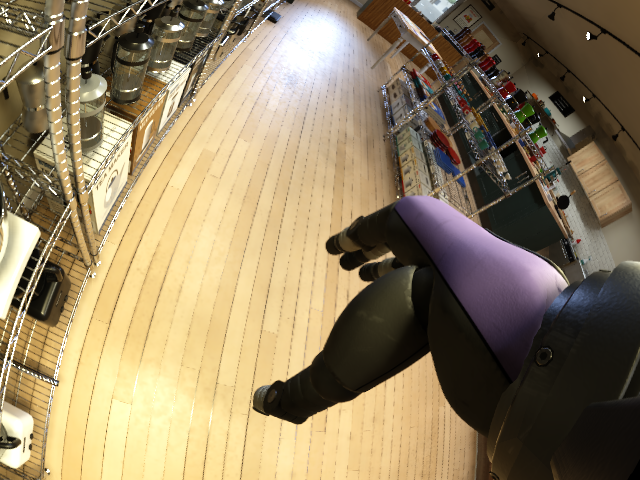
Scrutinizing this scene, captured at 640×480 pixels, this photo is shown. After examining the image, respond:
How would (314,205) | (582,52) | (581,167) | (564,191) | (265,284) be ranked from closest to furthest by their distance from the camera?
(265,284) → (314,205) → (582,52) → (581,167) → (564,191)

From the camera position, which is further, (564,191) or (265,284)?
(564,191)

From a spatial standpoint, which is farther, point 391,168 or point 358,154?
point 391,168

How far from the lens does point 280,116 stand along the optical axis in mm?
1818

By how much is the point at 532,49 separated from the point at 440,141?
7.275 metres

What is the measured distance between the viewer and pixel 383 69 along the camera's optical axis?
3667mm

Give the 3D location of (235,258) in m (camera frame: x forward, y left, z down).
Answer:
(1.229, 0.366, 0.080)

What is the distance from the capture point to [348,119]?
232.2 cm

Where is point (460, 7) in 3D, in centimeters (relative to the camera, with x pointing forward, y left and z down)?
(506.8, -351.8, -582.1)

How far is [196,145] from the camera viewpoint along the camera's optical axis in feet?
4.400

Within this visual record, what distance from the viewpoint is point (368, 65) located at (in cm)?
336.6

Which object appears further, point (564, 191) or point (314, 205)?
point (564, 191)

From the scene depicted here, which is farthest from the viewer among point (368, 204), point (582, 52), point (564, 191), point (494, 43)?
point (494, 43)

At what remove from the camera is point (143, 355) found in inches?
33.26

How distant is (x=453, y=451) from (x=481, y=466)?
0.401 m

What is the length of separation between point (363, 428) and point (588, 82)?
5.948 meters

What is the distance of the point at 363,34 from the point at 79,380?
555.4 centimetres

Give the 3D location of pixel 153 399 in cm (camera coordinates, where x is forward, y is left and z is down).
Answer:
(79.6, 58.0, 55.5)

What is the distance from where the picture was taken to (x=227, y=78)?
5.534 feet

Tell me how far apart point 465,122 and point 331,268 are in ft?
4.367

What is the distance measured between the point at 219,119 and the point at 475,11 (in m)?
7.666

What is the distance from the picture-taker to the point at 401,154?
2262 mm

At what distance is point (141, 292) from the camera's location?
36.75 inches
